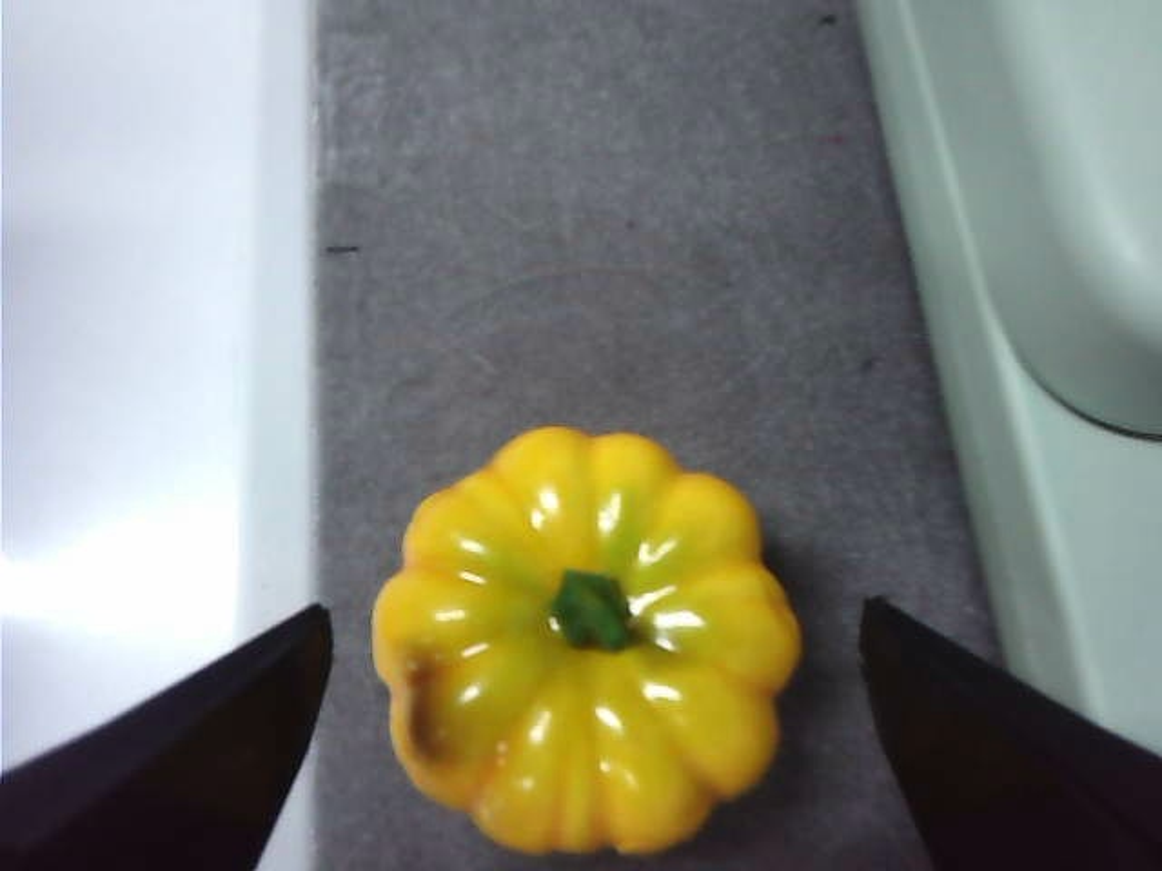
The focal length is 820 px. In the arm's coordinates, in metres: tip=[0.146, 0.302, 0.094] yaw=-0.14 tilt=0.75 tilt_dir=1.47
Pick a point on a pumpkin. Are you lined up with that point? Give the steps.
Pumpkin: pixel (585, 636)
Where the gripper would land, going straight down: (602, 629)
Error right in the picture ≈ -0.002 m
Error up in the picture ≈ 0.000 m
Picture right, in the arm's axes = (cos(yaw), sin(yaw)) = (cos(-0.14), sin(-0.14)) = (0.990, -0.140)
Picture up, in the arm's axes = (-sin(yaw), cos(yaw)) = (0.140, 0.990)
Move = error right * picture right + error up * picture up = -0.002 * (0.990, -0.140) + 0.000 * (0.140, 0.990) = (-0.002, 0.000) m
New position = tip + move = (0.146, 0.302) + (-0.002, 0.000) = (0.144, 0.302) m
Distance to move = sqrt((-0.002)^2 + 0.000^2) = 0.002 m
Lined up (within 0.02 m)? 0.002 < 0.02, so yes
